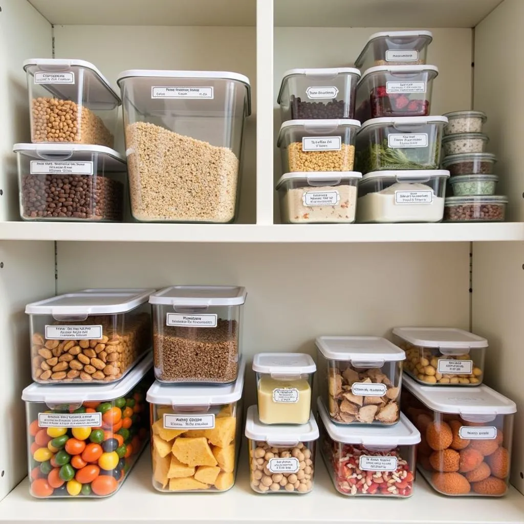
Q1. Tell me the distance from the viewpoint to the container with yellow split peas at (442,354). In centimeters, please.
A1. Somewhere near 106 cm.

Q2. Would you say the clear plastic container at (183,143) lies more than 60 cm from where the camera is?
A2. Yes

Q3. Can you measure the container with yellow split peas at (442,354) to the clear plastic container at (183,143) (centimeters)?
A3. About 57 cm.

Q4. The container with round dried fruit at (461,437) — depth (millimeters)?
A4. About 960 mm from the camera.

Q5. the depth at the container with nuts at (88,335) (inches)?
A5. I'd say 38 in.

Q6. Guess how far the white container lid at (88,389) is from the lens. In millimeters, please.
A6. 969 mm, roughly.

